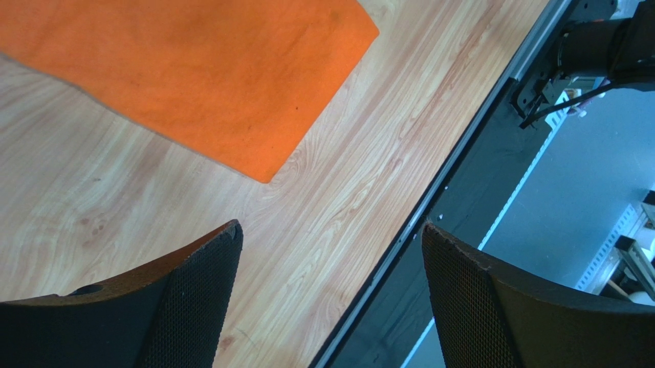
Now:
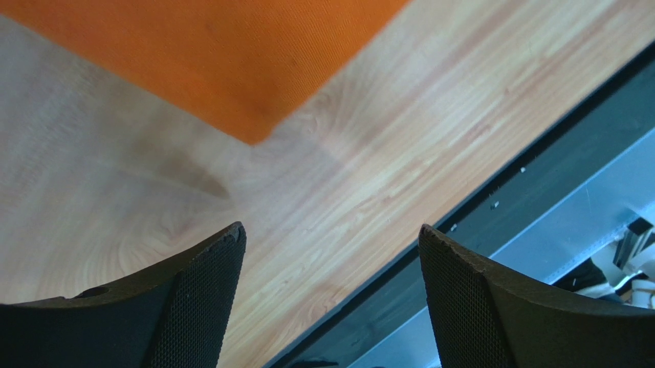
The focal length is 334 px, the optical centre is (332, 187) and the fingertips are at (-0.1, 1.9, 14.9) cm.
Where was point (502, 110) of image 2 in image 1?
[403, 149]
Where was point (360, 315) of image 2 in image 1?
[368, 328]
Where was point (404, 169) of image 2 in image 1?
[355, 189]
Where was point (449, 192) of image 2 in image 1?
[396, 206]
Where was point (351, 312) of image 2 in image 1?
[360, 320]
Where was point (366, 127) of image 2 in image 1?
[323, 164]
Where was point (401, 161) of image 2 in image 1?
[352, 183]
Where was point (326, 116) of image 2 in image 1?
[301, 160]
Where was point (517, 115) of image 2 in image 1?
[416, 151]
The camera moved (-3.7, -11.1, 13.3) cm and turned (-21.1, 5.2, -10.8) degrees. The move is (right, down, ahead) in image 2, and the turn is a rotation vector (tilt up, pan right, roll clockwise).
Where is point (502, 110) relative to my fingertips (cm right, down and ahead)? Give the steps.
In image 1: (403, 149)
Lens distortion: small
With the camera's turn undone = (403, 149) rotated by (21.1, -5.2, 10.8) degrees = (397, 28)
Shift in x = 397 - 502 = -105 px
Pixels from centre = 397 - 332 = 65 px
Depth = (focal length * move right - pixels from centre * move ahead) / shift = (334 * (-3.7) - 65 * 13.3) / (-105) = (-1235.8 - 864.5) / (-105) = -2100.3 / (-105) = 20.0 cm
Right of the camera = (x - centre x) * depth / focal length = (502 - 332) * 20.0 / 334 = 10.2 cm
Down from the camera = (y - centre y) * depth / focal length = (110 - 187) * 20.0 / 334 = -4.6 cm
Offset = (right, down, depth) - fingertips = (10.2, -4.6, 20.0) - (-0.1, 1.9, 14.9) = (10.3, -6.5, 5.1) cm
Between the fingers? no
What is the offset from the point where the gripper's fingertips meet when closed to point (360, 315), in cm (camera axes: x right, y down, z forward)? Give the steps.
In image 1: (368, 328)
Lens distortion: small
With the camera's turn undone = (368, 328) rotated by (21.1, -5.2, 10.8) degrees = (322, 199)
Shift in y = 199 - 315 = -116 px
Pixels from centre = 199 - 187 = 12 px
Depth = (focal length * move down - pixels from centre * move ahead) / shift = (334 * (-11.1) - 12 * 13.3) / (-116) = (-3707.4 - 159.6) / (-116) = -3867 / (-116) = 33.3 cm
Right of the camera = (x - centre x) * depth / focal length = (360 - 332) * 33.3 / 334 = 2.8 cm
Down from the camera = (y - centre y) * depth / focal length = (315 - 187) * 33.3 / 334 = 12.8 cm
Offset = (right, down, depth) - fingertips = (2.8, 12.8, 33.3) - (-0.1, 1.9, 14.9) = (2.9, 10.9, 18.4) cm
Between the fingers? no
